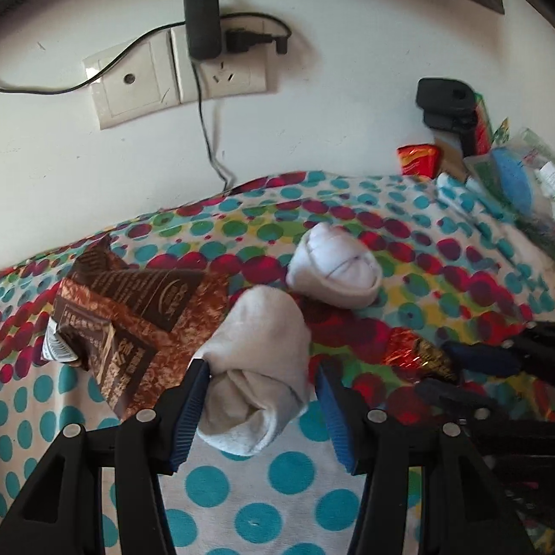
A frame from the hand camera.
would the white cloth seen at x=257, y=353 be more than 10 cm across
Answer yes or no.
No.
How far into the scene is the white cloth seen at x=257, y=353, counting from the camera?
Approximately 4.4 in.
